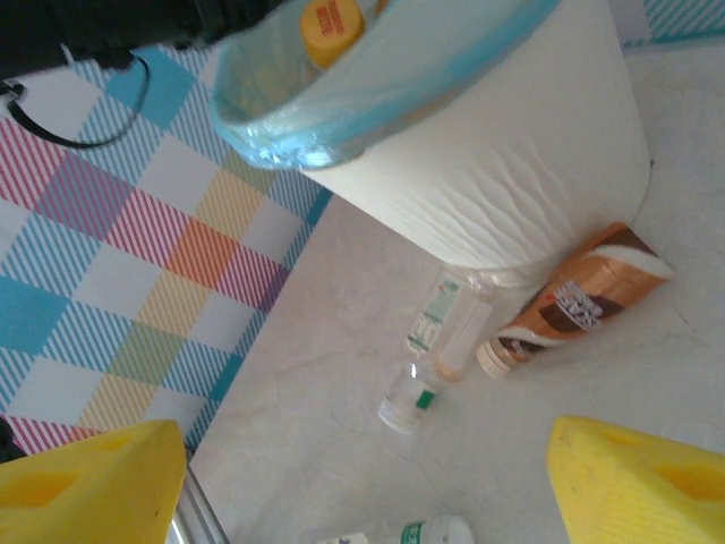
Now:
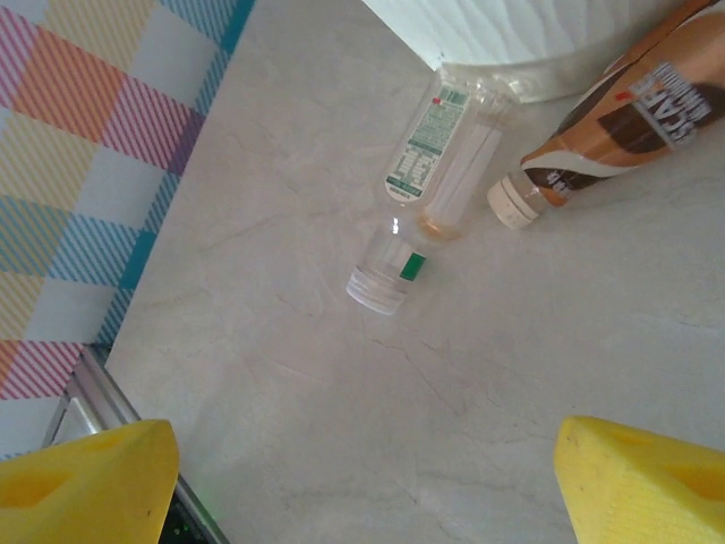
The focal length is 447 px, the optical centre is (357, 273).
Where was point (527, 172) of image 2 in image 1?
[499, 339]
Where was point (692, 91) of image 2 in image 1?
[589, 299]
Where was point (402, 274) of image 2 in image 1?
[418, 405]
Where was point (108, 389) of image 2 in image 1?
[189, 484]
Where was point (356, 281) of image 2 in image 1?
[385, 408]
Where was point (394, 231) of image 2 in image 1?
[413, 374]
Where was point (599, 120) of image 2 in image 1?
[539, 311]
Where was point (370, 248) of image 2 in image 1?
[396, 384]
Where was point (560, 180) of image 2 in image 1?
[520, 346]
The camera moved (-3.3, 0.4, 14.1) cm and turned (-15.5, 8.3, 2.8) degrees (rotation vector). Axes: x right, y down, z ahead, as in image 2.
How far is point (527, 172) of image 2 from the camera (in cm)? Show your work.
Same point in image 1: (499, 339)
Lens distortion: small
Without the rotation = (499, 339) rotated by (15.5, -8.3, -2.8) degrees = (430, 212)
Shift in x = 430 - 527 = -97 px
Pixels from centre = 430 - 357 = 73 px
Depth = (focal length * move right - pixels from centre * move ahead) / shift = (447 * (-3.3) - 73 * 14.1) / (-97) = (-1475.1 - 1029.3) / (-97) = -2504.4 / (-97) = 25.8 cm
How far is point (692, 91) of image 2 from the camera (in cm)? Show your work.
Same point in image 1: (589, 299)
Lens distortion: small
Without the rotation = (589, 299) rotated by (15.5, -8.3, -2.8) degrees = (514, 169)
Shift in x = 514 - 692 = -178 px
Pixels from centre = 514 - 357 = 157 px
Depth = (focal length * move right - pixels from centre * move ahead) / shift = (447 * (-3.3) - 157 * 14.1) / (-178) = (-1475.1 - 2213.7) / (-178) = -3688.8 / (-178) = 20.7 cm
